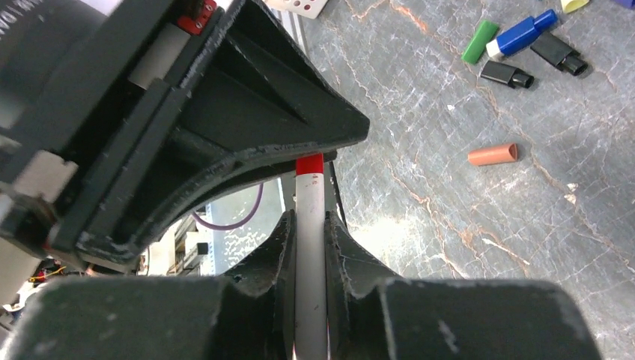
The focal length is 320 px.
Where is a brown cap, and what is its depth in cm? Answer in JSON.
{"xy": [499, 154], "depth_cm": 22.3}
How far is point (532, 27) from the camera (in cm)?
20.8
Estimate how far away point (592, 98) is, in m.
0.190
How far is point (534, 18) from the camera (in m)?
0.209
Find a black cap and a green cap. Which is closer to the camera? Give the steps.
Black cap: at (554, 50), depth ≈ 19.7 cm
Green cap: at (488, 28), depth ≈ 23.7 cm
Depths: 19.7 < 23.7
Answer: black cap
